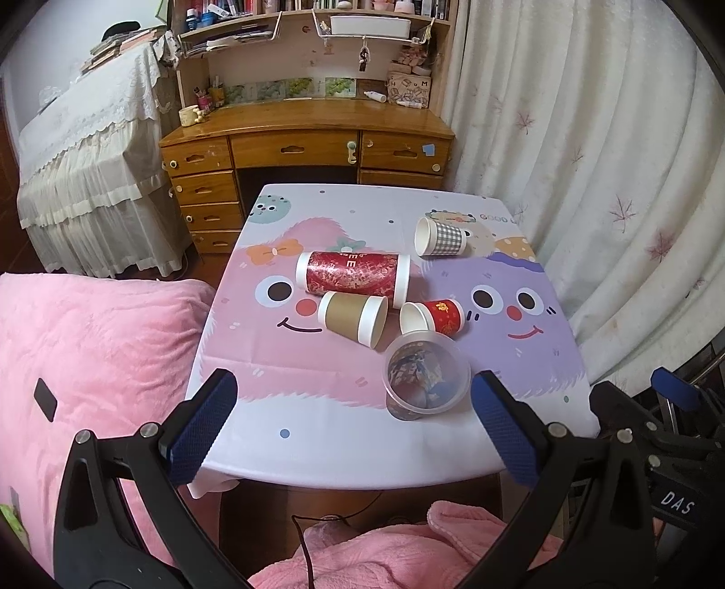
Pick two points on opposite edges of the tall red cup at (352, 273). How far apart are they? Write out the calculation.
Real size ≈ 19.5 cm
Opposite edges: (297, 264), (408, 282)
Size in pixels = √((408 − 297)² + (282 − 264)²) = 112 px
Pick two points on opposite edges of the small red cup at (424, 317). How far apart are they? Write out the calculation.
Real size ≈ 10.7 cm
Opposite edges: (399, 317), (462, 317)
Size in pixels = 462 − 399 = 63 px
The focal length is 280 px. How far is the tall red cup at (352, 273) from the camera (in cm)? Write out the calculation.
Depth = focal length × real size ÷ size in pixels = 280 × 19.5 ÷ 112 = 48.8 cm
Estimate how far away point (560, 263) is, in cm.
58.2
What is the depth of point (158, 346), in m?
0.566
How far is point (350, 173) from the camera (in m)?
1.262
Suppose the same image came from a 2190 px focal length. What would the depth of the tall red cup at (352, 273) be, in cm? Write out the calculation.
Depth = focal length × real size ÷ size in pixels = 2190 × 19.5 ÷ 112 = 381.3 cm
